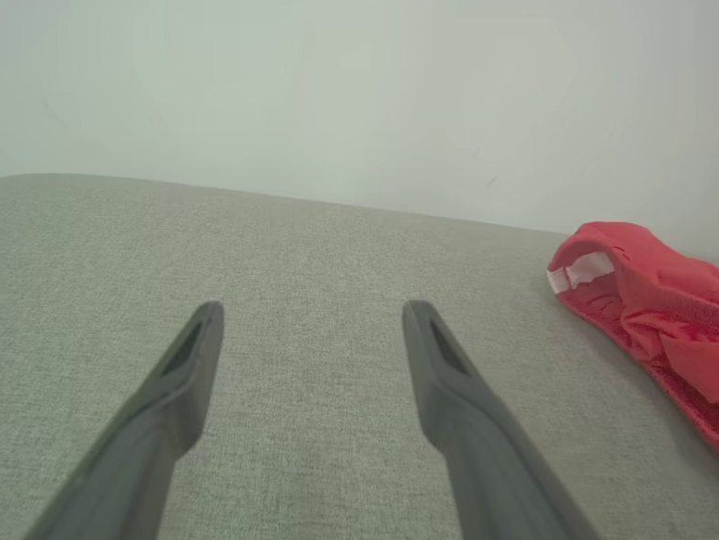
Between the spot at (2, 211) and the spot at (483, 438), what's closest to the camera? Answer: The spot at (483, 438)
quick q: the spot at (613, 293) farther from cam than the spot at (442, 435)? Answer: Yes
What depth would a depth sensor at the camera report for the spot at (452, 110)? Round it. Answer: 60 centimeters
